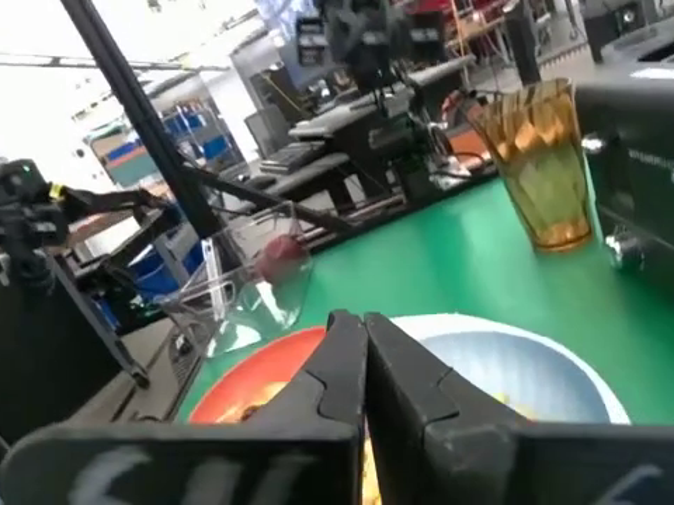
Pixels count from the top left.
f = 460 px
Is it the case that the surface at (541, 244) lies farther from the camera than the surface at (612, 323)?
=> yep
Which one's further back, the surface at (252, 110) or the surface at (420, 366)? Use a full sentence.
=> Ranking the surface at (252, 110) and the surface at (420, 366) by depth, the farther comes out as the surface at (252, 110).
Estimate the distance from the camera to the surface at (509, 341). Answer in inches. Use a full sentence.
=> The depth of the surface at (509, 341) is 11.7in.
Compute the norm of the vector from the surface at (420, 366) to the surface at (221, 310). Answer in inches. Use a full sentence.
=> The segment joining the surface at (420, 366) and the surface at (221, 310) has a length of 23.0in.
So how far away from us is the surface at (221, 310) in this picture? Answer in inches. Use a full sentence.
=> From the lens, the surface at (221, 310) is about 24.8in away.
